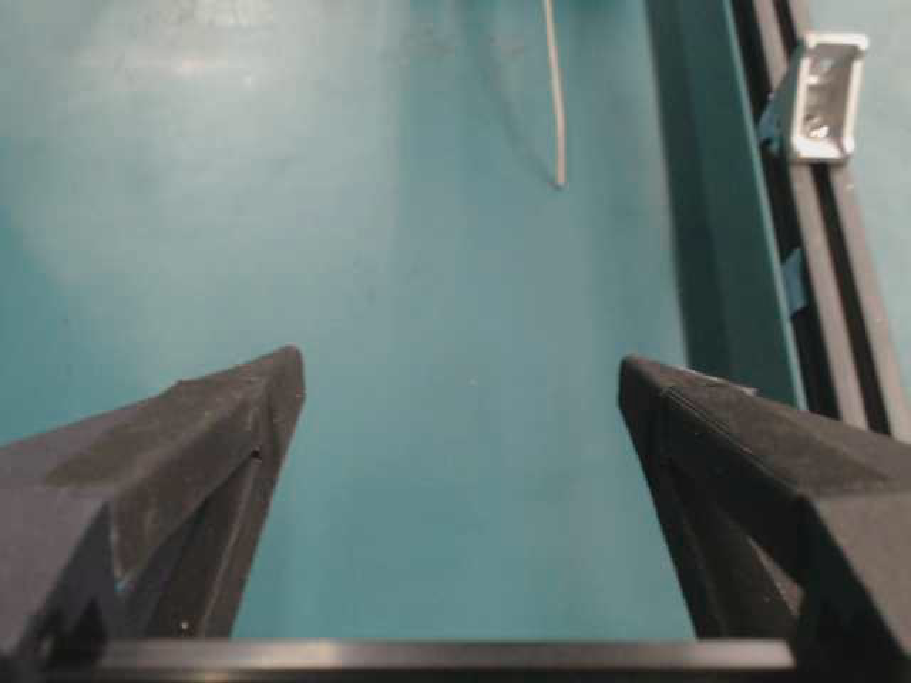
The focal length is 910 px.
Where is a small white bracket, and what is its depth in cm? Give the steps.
Position in the image: (824, 97)
Endpoints: (803, 162), (820, 33)
Size in pixels = √((820 − 803)² + (162 − 33)²) = 130 px
Real size ≈ 3.8 cm
Distance = focal length × real size ÷ size in pixels = 910 × 3.8 ÷ 130 = 26.6 cm
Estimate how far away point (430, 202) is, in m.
0.314
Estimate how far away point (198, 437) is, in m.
0.111
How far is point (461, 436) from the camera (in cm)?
27.1
